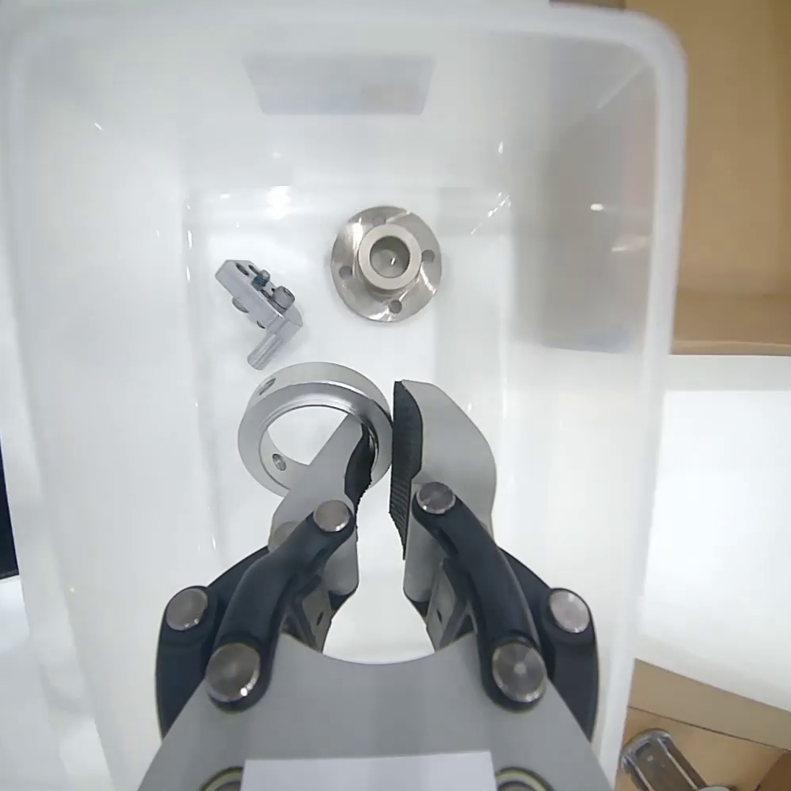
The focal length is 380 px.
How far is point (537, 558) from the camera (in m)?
0.229
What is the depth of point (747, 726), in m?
0.218
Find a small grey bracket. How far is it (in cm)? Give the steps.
Location: (259, 303)
Edge pixels: (245, 261), (278, 349)
Span in the image = √((278 − 245)² + (349 − 261)²) = 94 px
Actual span ≈ 4.5 cm
Distance = focal length × actual span / span in the image = 380 × 4.5 / 94 = 18.2 cm
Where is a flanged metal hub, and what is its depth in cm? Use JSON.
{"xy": [384, 262], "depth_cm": 18.5}
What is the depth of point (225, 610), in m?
0.070
